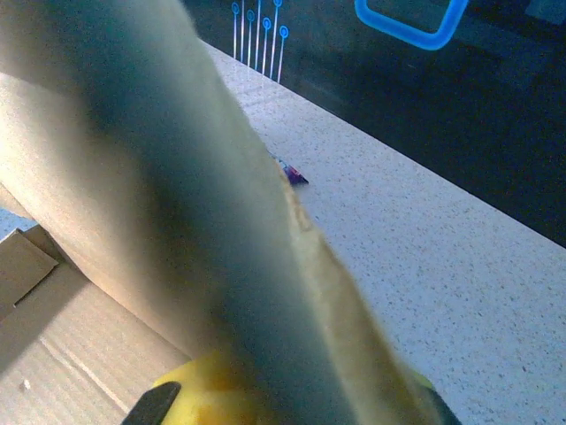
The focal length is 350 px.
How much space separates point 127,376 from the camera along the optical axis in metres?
0.26

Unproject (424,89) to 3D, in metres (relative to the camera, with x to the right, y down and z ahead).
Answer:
(0.176, -0.158, 0.431)

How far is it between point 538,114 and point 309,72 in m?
0.31

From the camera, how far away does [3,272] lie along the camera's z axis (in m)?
0.27

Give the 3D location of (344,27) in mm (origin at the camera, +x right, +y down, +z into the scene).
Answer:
(81, -253, 460)

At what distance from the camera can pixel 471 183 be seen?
0.45 metres

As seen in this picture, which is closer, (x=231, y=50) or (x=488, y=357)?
(x=488, y=357)

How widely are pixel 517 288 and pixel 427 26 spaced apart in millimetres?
309

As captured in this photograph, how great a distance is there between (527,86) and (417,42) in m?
0.13

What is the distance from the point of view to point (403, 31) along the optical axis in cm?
41.2

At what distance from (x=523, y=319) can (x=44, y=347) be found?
0.44 metres

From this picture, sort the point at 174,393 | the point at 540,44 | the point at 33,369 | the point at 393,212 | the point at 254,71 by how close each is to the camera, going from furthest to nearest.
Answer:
the point at 254,71
the point at 393,212
the point at 540,44
the point at 33,369
the point at 174,393

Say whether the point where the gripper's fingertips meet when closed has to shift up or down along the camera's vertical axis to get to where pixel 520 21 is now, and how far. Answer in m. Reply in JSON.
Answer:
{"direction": "up", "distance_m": 0.224}

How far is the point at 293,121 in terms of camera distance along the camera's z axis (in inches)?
20.78

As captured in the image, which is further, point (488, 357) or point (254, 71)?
point (254, 71)

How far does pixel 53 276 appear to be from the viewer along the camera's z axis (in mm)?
307

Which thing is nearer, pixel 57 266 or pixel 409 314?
pixel 57 266

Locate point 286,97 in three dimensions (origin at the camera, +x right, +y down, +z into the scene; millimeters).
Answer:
(3, -194, 569)

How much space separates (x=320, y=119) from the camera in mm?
539

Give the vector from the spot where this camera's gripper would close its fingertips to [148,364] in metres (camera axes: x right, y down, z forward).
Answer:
(-0.108, 0.081, 0.175)

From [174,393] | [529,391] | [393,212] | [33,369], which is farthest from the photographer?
[393,212]

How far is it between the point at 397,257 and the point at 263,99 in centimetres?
33.3

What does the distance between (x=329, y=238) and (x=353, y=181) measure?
4.07 inches

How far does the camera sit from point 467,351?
325mm

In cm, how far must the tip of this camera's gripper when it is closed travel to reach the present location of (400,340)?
27.0

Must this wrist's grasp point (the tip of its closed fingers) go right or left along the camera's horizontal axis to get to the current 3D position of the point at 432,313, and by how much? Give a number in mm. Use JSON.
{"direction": "right", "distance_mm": 148}

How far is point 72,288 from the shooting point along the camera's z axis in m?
0.30
